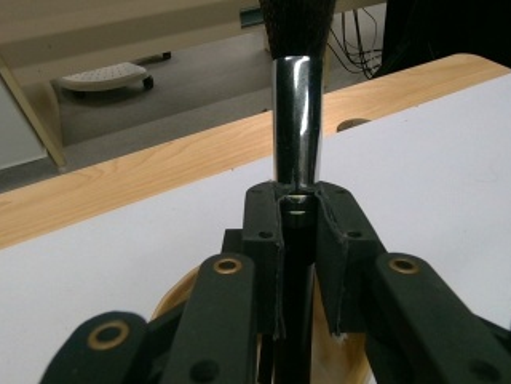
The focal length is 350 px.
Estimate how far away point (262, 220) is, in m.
0.077
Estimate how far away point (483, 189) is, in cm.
25.9
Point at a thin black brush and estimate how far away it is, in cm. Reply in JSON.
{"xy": [296, 18], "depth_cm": 8.5}
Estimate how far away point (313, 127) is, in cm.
8.5
